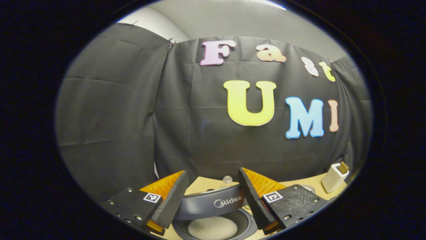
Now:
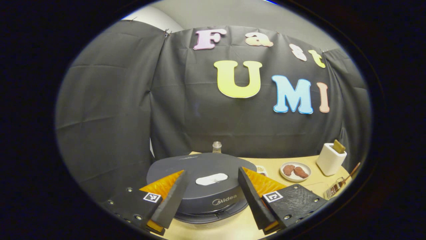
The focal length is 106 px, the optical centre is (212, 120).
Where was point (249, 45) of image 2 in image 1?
[261, 60]
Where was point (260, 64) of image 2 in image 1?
[274, 85]
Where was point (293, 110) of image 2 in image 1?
[305, 135]
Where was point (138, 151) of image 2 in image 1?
[142, 174]
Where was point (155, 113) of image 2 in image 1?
[159, 136]
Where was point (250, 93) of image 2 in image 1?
[263, 120]
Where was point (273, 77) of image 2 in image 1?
[287, 99]
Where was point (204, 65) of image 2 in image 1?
[212, 84]
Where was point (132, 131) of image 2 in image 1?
[136, 155]
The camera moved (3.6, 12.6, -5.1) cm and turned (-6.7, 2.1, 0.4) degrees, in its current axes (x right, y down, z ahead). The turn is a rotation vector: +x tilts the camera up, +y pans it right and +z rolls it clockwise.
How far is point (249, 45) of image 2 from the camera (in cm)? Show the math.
Same point in image 1: (261, 60)
Lens distortion: too large to triangulate
Depth ≈ 63.5 cm
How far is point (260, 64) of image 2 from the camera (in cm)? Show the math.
Same point in image 1: (274, 85)
Lens distortion: too large to triangulate
Depth ≈ 61.6 cm
